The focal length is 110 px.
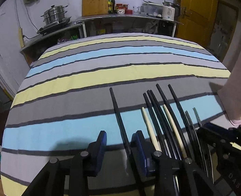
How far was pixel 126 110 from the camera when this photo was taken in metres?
0.14

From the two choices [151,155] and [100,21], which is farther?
[100,21]

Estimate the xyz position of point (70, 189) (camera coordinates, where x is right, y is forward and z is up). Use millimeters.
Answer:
(-29, 37, -50)

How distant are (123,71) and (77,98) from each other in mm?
99

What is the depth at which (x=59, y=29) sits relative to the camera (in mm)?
701

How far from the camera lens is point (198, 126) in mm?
125

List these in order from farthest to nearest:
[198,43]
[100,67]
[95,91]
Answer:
[198,43], [100,67], [95,91]

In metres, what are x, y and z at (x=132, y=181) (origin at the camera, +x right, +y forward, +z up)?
(0.012, 0.088, -0.090)

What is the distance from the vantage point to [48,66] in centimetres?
23.2

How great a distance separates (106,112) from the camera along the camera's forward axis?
0.14 metres

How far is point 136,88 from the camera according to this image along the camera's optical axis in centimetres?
17.2

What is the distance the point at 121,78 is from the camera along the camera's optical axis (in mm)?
186

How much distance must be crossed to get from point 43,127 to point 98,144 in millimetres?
106

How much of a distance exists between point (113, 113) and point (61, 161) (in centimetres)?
9.3

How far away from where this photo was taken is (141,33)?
14.87 inches

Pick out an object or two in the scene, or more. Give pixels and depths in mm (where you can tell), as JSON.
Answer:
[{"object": "metal counter", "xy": [134, 15]}, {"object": "steamer pot", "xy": [55, 14]}, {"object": "striped cloth", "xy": [105, 75], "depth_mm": 192}, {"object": "cutting board", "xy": [95, 0]}, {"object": "yellow door", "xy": [198, 12]}, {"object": "kettle", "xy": [170, 11]}]

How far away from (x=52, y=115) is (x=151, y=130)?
0.479 ft

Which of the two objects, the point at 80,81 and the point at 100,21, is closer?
the point at 80,81
